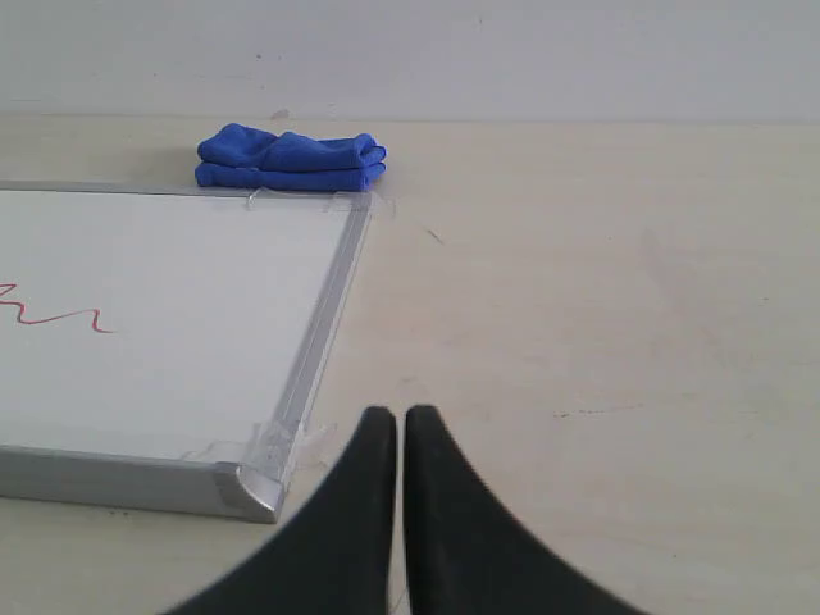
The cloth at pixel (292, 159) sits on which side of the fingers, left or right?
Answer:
Left
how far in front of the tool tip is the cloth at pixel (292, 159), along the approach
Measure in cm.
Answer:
About 43.3 cm
